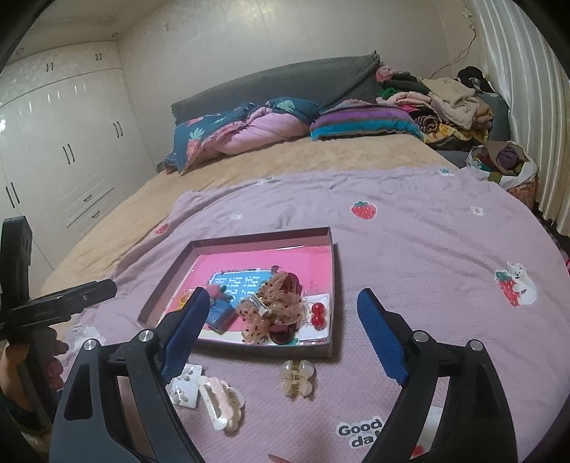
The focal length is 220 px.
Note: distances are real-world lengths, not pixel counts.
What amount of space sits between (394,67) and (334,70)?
600 mm

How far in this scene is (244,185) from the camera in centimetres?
72.5

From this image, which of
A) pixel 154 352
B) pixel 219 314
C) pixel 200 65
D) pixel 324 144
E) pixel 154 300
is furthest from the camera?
pixel 200 65

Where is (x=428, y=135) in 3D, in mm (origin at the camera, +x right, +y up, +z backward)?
(1018, 691, -1169)

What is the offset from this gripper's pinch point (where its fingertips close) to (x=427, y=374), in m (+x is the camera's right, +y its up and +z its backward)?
(0.048, -0.011, 0.079)

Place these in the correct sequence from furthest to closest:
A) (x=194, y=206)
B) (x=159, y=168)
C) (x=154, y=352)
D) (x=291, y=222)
(x=159, y=168) → (x=194, y=206) → (x=291, y=222) → (x=154, y=352)

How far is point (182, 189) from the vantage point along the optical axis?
40.06 inches

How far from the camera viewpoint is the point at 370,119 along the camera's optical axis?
38.89 inches

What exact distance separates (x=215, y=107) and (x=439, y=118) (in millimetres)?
2005

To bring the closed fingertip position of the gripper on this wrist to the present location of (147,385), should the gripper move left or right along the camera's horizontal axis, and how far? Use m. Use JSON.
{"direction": "left", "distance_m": 0.043}

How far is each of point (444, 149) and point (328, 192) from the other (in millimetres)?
1313

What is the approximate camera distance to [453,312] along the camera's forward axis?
8.37 inches

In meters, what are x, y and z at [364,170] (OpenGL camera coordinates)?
(0.261, 0.204, -0.650)

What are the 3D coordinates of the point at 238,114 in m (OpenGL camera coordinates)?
(-0.285, 0.775, -1.244)

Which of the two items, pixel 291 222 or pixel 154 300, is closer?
pixel 154 300

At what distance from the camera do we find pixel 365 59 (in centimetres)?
141.8

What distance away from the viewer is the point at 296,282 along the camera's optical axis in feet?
1.05

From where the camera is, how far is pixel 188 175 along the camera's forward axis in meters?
1.27

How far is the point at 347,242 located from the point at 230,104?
6.632ft

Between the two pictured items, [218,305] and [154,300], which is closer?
[218,305]

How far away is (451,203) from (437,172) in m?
0.19

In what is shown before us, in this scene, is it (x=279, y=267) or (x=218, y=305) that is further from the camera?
(x=279, y=267)

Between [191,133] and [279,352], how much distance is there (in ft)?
4.62

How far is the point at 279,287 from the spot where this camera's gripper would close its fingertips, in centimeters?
16.9

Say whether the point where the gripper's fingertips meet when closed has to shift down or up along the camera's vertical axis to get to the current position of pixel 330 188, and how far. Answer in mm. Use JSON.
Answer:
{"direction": "up", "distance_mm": 163}

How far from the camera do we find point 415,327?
0.719 feet

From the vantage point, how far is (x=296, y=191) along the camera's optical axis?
2.007 feet
